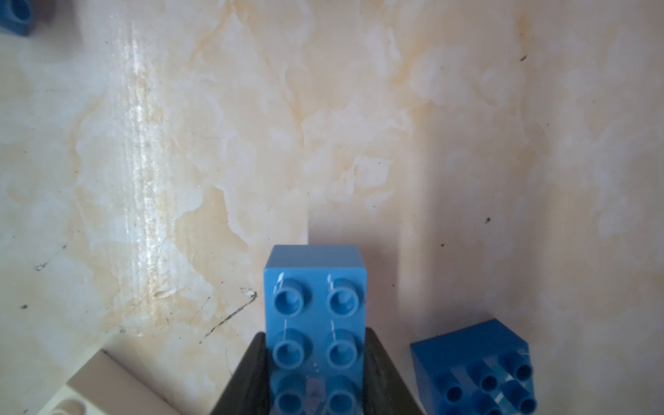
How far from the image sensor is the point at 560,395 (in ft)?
0.53

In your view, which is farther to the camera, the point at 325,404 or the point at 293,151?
the point at 293,151

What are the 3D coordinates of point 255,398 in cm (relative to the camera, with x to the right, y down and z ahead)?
(-2.1, 4.7, 7.0)

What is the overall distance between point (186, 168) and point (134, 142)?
23 mm

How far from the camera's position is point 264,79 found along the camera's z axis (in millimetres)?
110

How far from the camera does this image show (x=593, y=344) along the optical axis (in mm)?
161

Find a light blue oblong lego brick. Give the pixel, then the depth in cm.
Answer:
[316, 292], 8.4 cm

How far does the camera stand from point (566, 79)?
134mm

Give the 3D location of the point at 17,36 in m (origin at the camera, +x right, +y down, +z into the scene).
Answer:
(-0.124, -0.063, 0.093)

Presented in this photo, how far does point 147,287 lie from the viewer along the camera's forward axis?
0.11m

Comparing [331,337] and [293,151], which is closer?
[331,337]

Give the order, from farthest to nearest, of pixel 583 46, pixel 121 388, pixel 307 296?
pixel 583 46 > pixel 121 388 > pixel 307 296

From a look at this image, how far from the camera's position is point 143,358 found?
11.9cm

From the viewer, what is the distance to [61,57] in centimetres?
9.6

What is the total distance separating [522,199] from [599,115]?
0.182 ft

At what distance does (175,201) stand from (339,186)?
74 mm

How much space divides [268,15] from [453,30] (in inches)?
3.31

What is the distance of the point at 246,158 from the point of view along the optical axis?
0.11m
